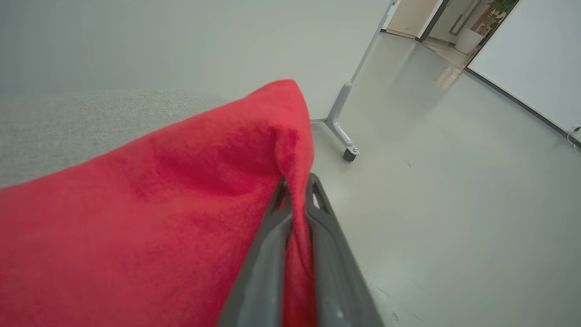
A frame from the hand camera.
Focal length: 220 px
Operator: Find the depth of the wheeled metal stand at column 334, row 117.
a. 41.7 cm
b. 88.4 cm
Robot: b
Operator: Find the depth of pixel column 77, row 152.
a. 18.4 cm
b. 13.1 cm
Robot: a
Operator: Find the depth of pixel column 272, row 55.
a. 24.0 cm
b. 14.9 cm
c. 38.4 cm
d. 61.6 cm
Robot: d
Operator: Find the depth of pixel column 97, row 151.
a. 19.1 cm
b. 39.4 cm
Robot: a
